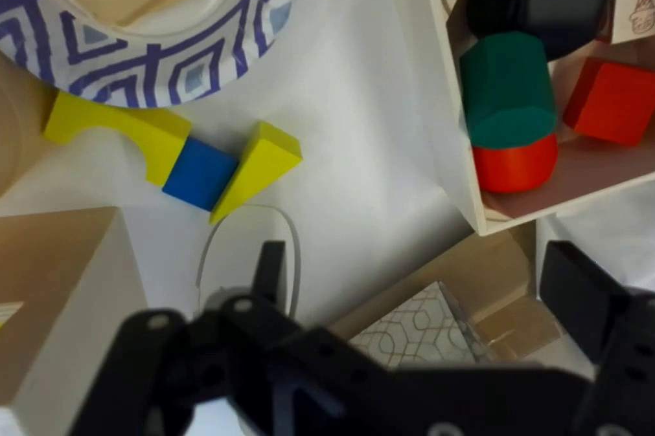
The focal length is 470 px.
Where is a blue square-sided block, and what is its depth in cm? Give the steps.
Pixel: (201, 174)
Endpoints: (186, 203), (214, 148)
Size in the image = sqrt((214 - 186)**2 + (203 - 148)**2) = 62 px
True size ~ 3.5 cm
Depth = focal length * true size / size in the image = 470 * 3.5 / 62 = 26.5 cm
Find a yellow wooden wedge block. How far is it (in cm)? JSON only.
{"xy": [261, 165], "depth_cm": 24.9}
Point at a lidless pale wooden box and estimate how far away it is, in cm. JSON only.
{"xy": [604, 189], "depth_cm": 24.8}
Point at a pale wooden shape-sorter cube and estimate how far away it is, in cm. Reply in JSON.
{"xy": [54, 287], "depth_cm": 20.6}
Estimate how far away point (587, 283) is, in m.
0.131
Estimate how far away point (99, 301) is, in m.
0.229
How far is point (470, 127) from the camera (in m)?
0.222
